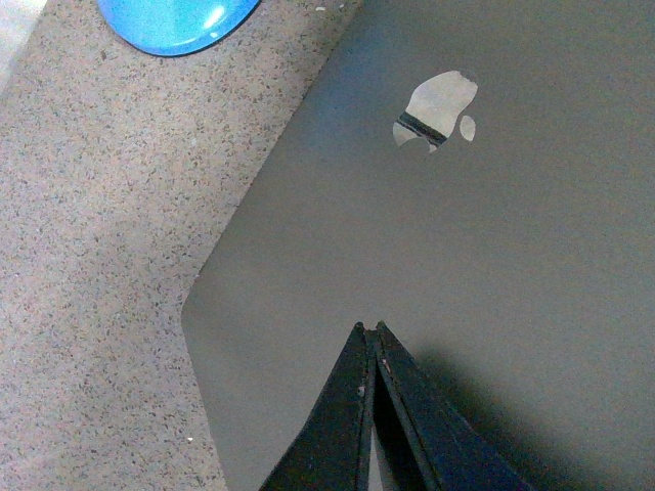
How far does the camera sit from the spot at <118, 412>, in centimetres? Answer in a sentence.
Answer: The depth of the spot at <118, 412> is 25.5 cm.
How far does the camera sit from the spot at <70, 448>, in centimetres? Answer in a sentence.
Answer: Looking through the camera, the spot at <70, 448> is about 26.6 cm away.
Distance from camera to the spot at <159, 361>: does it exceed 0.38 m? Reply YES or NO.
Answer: NO
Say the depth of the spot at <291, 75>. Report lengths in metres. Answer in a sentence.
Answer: The spot at <291, 75> has a depth from the camera of 0.233 m.
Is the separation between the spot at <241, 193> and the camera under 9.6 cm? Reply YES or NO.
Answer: NO
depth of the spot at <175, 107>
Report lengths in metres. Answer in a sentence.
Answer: The camera is separated from the spot at <175, 107> by 0.258 m.
